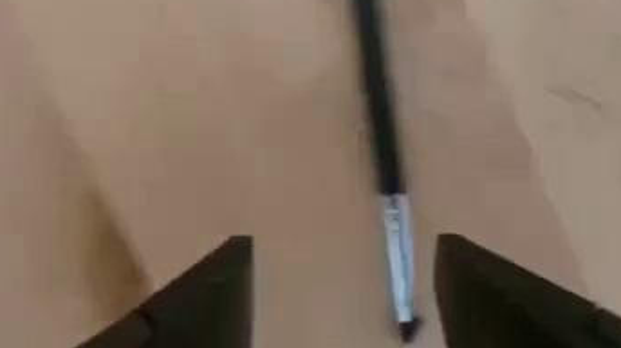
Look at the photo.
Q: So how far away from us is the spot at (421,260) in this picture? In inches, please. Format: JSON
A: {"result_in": 5.7}
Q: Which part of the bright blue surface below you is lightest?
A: The surface is tan, not blue.
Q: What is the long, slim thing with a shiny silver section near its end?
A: a small brush
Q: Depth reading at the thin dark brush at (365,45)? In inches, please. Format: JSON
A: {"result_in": 5.4}
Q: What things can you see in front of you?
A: A thin brush on a tan surface, with my two dark gripper fingers at the bottom edge.
